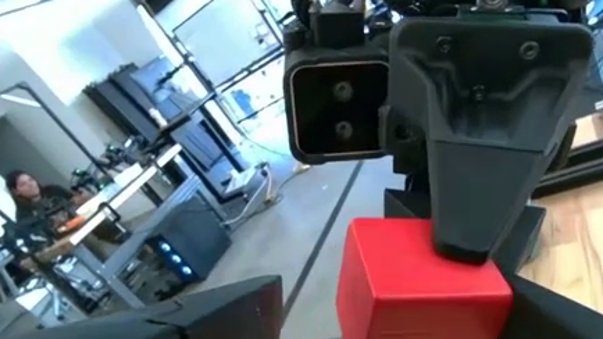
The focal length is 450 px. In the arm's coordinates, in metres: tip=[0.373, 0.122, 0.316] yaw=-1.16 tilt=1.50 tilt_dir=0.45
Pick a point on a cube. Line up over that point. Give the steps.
Cube: at (420, 307)
Going straight down, the gripper lands at: (382, 294)
Gap right in the image ≈ 0.010 m
Gap up in the image ≈ -0.017 m
Image right, in the arm's axes = (cos(yaw), sin(yaw)) = (cos(-1.16), sin(-1.16)) = (0.399, -0.917)
Image up, in the arm's axes = (-sin(yaw), cos(yaw)) = (0.917, 0.399)
Move = gap right × image right + gap up × image up = 0.010 × (0.399, -0.917) + (-0.017) × (0.917, 0.399) = (-0.012, -0.016) m
Goal = tip + move = (0.373, 0.122) + (-0.012, -0.016) = (0.361, 0.106) m
Length of the move = √((-0.012)² + (-0.016)²) = 0.02000 m
Lined up before moving (within 0.02 m)? 0.02000 ≥ 0.02, so no
